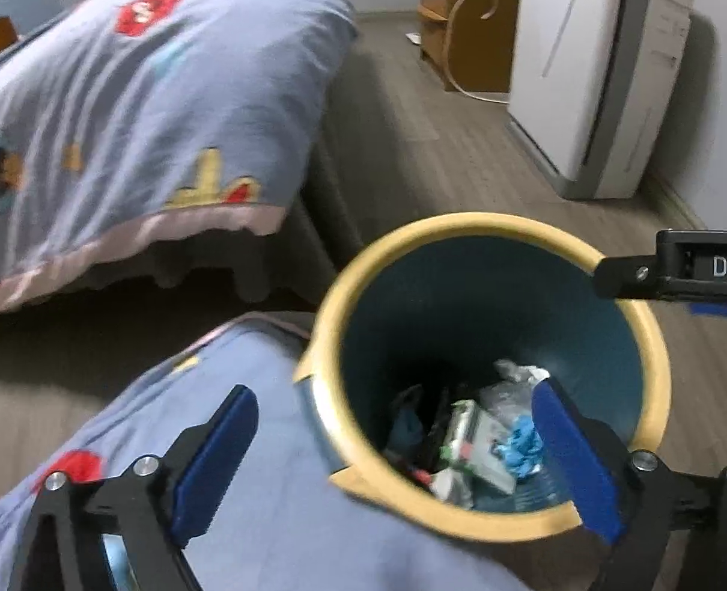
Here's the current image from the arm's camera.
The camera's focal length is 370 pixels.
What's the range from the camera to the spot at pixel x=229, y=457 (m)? It's roughly 0.091m from the lens.
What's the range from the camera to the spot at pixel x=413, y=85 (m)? It's roughly 1.191m from the lens.
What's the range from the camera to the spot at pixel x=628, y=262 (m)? It's roughly 0.120m from the lens.
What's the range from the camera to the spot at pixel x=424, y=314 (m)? It's roughly 0.372m from the lens.
